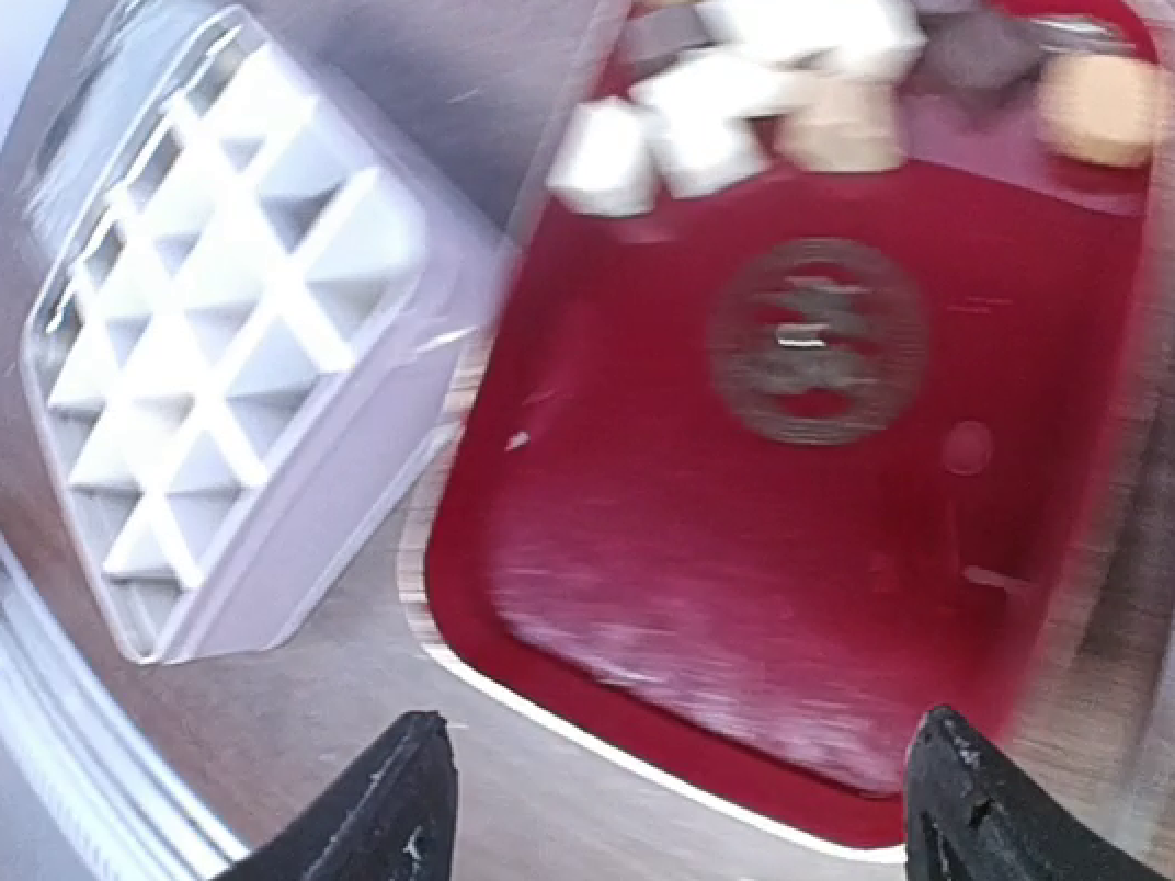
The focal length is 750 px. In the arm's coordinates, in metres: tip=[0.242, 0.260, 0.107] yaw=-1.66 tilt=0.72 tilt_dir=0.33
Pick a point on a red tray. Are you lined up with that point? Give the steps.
Red tray: at (744, 595)
Going straight down, the gripper lands at: (799, 645)
Gap right in the picture ≈ -0.014 m
Gap up in the picture ≈ 0.014 m
Picture right, in the arm's axes = (cos(yaw), sin(yaw)) = (cos(-1.66), sin(-1.66)) = (-0.089, -0.996)
Picture up, in the arm's axes = (-sin(yaw), cos(yaw)) = (0.996, -0.089)
Move = gap right * picture right + gap up * picture up = -0.014 * (-0.089, -0.996) + 0.014 * (0.996, -0.089) = (0.015, 0.013) m
New position = tip + move = (0.242, 0.260) + (0.015, 0.013) = (0.257, 0.273) m
Length of the move = sqrt(0.015^2 + 0.013^2) = 0.01985 m
Lined up (within 0.02 m)? 0.01985 < 0.02, so yes
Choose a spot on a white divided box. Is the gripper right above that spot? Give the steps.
White divided box: at (281, 325)
Going straight down, the gripper lands at: (799, 645)
Gap right in the picture ≈ -0.138 m
Gap up in the picture ≈ 0.088 m
Picture right, in the arm's axes = (cos(yaw), sin(yaw)) = (cos(-1.66), sin(-1.66)) = (-0.089, -0.996)
Picture up, in the arm's axes = (-sin(yaw), cos(yaw)) = (0.996, -0.089)
Move = gap right * picture right + gap up * picture up = -0.138 * (-0.089, -0.996) + 0.088 * (0.996, -0.089) = (0.100, 0.130) m
New position = tip + move = (0.242, 0.260) + (0.100, 0.130) = (0.342, 0.390) m
Length of the move = sqrt(0.100^2 + 0.130^2) = 0.164 m
Lined up (within 0.02 m)? 0.164 >= 0.02, so no
